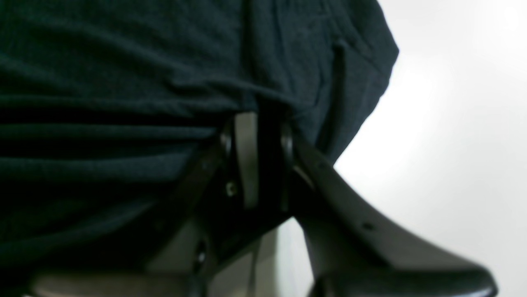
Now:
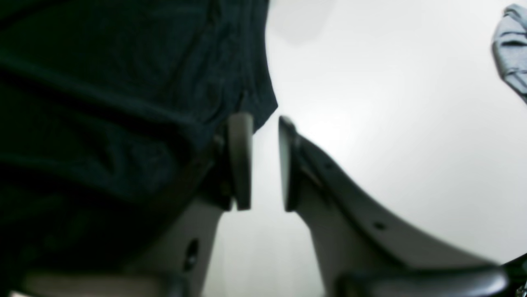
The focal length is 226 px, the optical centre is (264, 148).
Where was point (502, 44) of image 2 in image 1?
out of view
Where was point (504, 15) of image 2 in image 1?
out of view
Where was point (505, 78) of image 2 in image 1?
out of view
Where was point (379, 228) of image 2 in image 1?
on the gripper
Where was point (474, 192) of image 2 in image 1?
out of view
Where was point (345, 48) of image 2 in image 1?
out of view
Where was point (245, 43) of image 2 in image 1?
out of view
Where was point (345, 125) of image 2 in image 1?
[430, 111]
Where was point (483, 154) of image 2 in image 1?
out of view
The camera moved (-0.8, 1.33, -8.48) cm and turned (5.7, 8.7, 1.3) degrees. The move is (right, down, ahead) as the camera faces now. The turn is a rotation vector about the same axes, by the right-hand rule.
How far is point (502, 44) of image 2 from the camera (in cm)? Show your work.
In image 1: out of view, so can't triangulate
Estimated depth ≈ 35.3 cm
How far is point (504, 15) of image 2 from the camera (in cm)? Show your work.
In image 1: out of view, so can't triangulate
Estimated depth ≈ 39.0 cm
